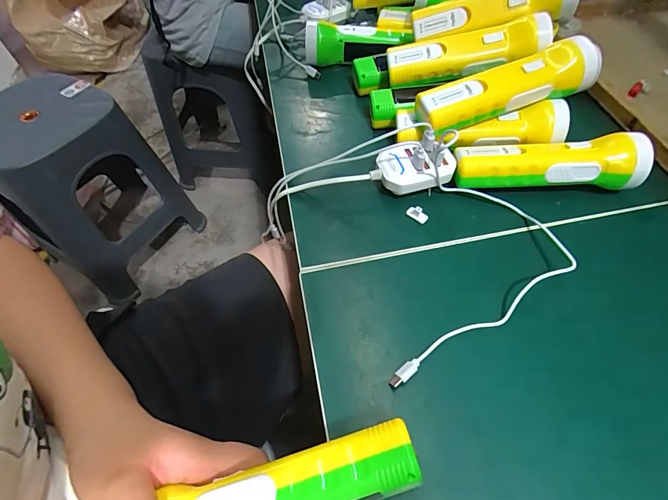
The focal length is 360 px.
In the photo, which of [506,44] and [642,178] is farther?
[506,44]

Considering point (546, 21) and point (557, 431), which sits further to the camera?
point (546, 21)

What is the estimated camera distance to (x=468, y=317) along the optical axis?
0.28 meters

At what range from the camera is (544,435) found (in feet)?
0.79

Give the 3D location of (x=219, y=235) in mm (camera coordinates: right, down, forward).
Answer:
(-395, -52, 1258)

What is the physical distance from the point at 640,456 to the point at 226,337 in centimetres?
35.9

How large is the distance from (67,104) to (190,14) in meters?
0.38

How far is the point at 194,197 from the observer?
1.38 m

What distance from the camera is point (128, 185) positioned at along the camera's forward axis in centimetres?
134.5

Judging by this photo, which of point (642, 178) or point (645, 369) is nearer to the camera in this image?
point (645, 369)

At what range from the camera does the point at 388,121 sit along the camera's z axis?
0.39 meters

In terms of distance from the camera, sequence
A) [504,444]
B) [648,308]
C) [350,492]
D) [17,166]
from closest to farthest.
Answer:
1. [350,492]
2. [504,444]
3. [648,308]
4. [17,166]

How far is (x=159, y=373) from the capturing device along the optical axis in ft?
1.21

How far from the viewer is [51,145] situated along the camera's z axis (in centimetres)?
83.1

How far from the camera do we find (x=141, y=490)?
0.20m

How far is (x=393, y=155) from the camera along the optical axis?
0.34m

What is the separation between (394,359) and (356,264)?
8.7 centimetres

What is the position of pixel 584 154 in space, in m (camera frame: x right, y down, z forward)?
(0.230, -0.088, 0.323)

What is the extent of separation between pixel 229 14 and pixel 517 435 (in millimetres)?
1044

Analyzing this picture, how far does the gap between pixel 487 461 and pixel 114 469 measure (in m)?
0.22

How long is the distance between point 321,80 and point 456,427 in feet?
1.40

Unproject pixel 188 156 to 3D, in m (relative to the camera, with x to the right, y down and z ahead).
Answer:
(-0.512, -0.332, 1.272)

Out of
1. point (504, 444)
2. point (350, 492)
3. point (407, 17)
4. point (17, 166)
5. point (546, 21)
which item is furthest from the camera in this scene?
point (17, 166)
